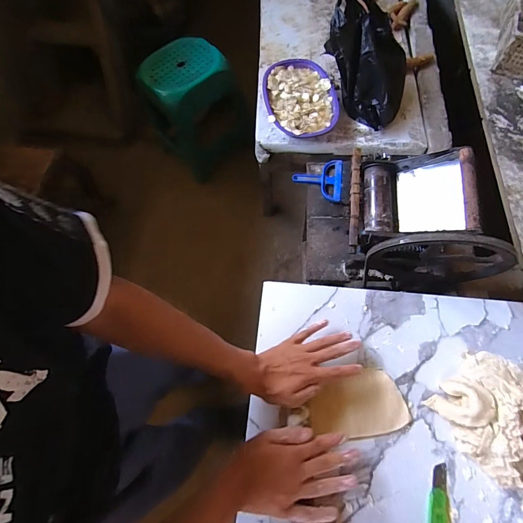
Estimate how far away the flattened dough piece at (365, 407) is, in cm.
52.6
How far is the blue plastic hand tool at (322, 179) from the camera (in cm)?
94.9
